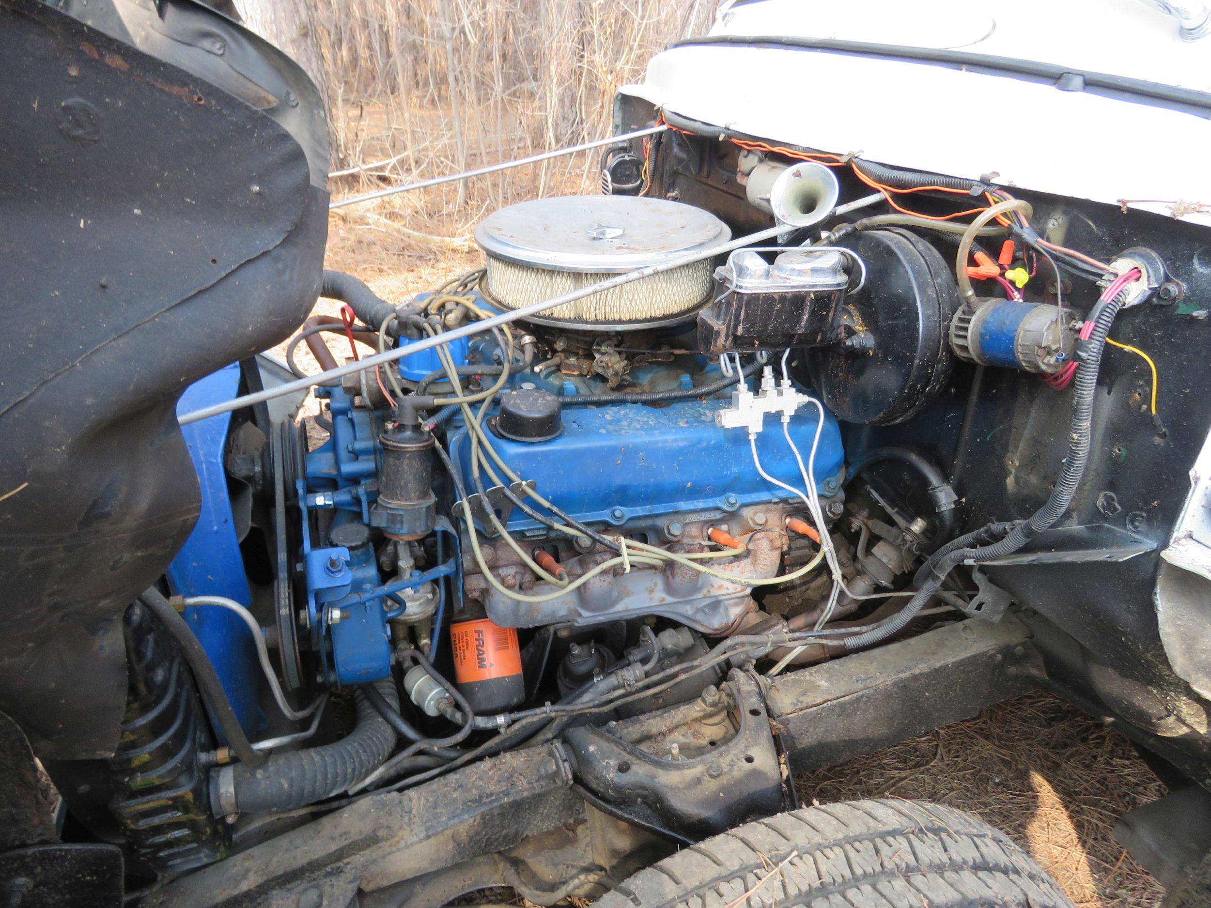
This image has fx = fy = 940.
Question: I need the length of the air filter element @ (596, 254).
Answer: Roughly 0.33 m.

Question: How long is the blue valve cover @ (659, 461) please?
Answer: Roughly 0.55 m.

